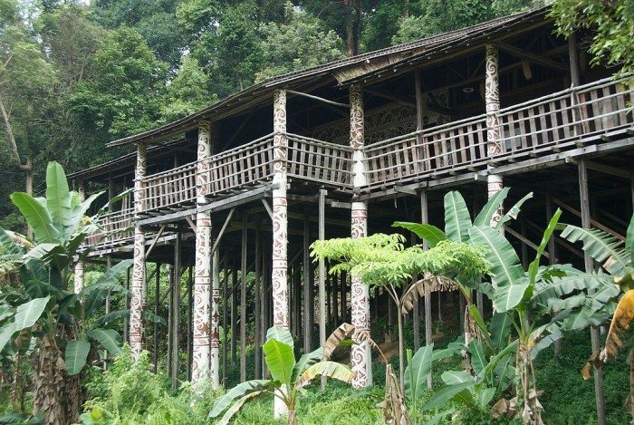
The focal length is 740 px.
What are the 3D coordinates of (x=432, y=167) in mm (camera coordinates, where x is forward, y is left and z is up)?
(16516, -2589, 1015)

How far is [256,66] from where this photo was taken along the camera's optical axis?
32531 millimetres

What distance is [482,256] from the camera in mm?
9836

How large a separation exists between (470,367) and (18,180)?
2779 centimetres

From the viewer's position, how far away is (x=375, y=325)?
19.1 meters

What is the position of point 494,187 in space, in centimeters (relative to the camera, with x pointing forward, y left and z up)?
(1266, -304, 44)

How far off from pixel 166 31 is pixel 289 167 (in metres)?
25.5

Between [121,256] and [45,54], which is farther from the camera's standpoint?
[45,54]

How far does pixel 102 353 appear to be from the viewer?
1803 cm

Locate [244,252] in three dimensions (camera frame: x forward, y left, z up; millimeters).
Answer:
(16328, 1616, -883)

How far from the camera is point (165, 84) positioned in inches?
1359

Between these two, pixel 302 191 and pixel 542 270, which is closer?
pixel 542 270

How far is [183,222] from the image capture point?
17.9m

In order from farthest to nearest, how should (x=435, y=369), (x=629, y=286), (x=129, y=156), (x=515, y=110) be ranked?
(x=129, y=156)
(x=435, y=369)
(x=515, y=110)
(x=629, y=286)

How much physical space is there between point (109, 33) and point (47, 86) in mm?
4362

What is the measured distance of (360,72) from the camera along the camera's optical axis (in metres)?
15.3

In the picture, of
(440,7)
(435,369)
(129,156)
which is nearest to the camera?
(435,369)

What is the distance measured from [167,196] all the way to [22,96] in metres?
18.3

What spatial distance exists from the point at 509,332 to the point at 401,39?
2004 centimetres

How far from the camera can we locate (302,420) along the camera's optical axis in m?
12.1

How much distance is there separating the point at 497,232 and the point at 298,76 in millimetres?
6014

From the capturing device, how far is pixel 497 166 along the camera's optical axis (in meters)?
12.7

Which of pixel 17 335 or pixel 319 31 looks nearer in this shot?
pixel 17 335
